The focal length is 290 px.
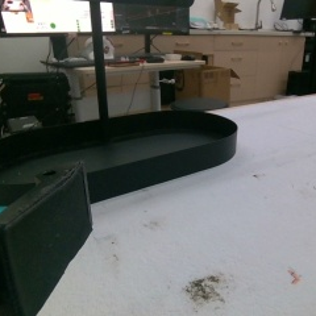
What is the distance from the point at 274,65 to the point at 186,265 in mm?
3434

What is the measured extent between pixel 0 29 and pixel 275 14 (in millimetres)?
2808

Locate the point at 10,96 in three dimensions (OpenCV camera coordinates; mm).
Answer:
(-1218, -510, 2560)

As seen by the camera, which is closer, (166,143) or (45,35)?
(166,143)

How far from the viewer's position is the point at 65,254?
82 millimetres

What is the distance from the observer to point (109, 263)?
19.1 centimetres

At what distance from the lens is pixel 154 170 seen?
0.280m

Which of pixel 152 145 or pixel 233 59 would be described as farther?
pixel 233 59

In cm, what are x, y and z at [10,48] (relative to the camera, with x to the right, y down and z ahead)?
(-131.6, -99.0, 276.2)

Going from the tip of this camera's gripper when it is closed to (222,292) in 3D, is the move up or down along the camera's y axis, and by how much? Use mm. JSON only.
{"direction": "down", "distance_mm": 70}

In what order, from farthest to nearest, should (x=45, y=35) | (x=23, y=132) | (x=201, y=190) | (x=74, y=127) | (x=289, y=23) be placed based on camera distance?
(x=289, y=23) > (x=45, y=35) > (x=74, y=127) > (x=23, y=132) > (x=201, y=190)

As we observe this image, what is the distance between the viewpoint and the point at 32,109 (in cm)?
266.2

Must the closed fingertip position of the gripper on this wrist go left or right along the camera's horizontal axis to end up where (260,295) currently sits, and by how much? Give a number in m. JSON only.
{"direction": "right", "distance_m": 0.033}

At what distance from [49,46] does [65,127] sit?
2.794m

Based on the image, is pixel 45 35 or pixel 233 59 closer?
pixel 45 35

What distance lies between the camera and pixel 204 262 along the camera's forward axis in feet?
0.605

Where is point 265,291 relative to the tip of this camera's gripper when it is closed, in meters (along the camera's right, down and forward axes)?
(0.037, 0.070, 0.048)

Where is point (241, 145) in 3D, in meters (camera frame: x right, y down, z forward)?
(0.113, -0.017, 0.375)

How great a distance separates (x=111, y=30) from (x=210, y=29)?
4.133 feet

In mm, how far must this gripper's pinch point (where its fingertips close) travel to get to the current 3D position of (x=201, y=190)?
162

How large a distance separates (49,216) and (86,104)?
1.965 meters

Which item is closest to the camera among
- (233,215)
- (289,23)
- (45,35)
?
(233,215)

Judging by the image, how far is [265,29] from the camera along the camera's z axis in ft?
10.097

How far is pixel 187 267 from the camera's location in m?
0.182

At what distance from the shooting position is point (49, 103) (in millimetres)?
2690

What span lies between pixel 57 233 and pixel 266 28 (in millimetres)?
3593

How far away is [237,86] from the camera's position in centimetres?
305.7
